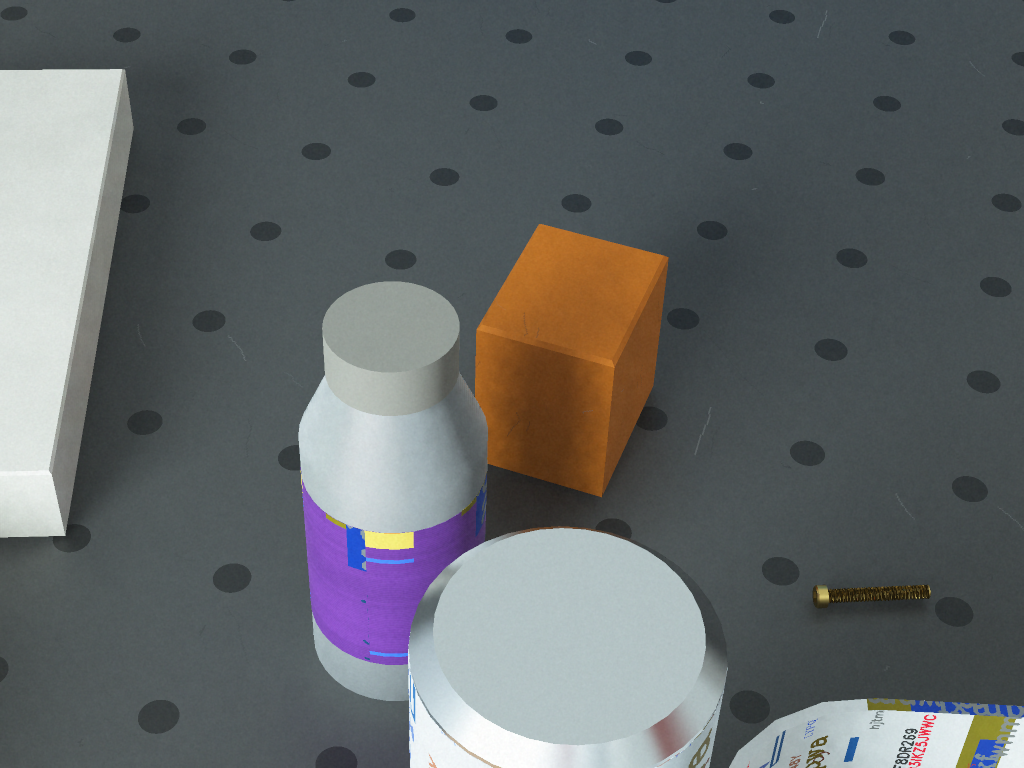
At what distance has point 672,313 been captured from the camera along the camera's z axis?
54.7 cm

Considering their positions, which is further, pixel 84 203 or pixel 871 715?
pixel 84 203

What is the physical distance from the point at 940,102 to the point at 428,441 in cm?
33.2

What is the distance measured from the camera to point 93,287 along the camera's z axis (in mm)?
522

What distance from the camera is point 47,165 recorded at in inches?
21.67

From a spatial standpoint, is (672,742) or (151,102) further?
(151,102)

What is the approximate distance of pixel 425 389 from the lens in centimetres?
37.4

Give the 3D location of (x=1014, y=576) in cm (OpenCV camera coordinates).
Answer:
(13.7, 5.3, 47.2)

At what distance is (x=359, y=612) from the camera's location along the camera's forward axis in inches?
16.29

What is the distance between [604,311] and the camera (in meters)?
0.467

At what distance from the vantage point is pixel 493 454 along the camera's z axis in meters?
0.492

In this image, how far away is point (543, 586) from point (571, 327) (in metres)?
0.178

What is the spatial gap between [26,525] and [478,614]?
22.0 centimetres

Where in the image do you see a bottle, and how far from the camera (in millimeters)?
(387,477), 383 millimeters

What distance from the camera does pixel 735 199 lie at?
23.27 inches

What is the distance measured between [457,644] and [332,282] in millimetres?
285

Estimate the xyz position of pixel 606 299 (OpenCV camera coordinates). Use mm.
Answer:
(26, -23, 471)

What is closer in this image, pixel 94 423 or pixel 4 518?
pixel 4 518
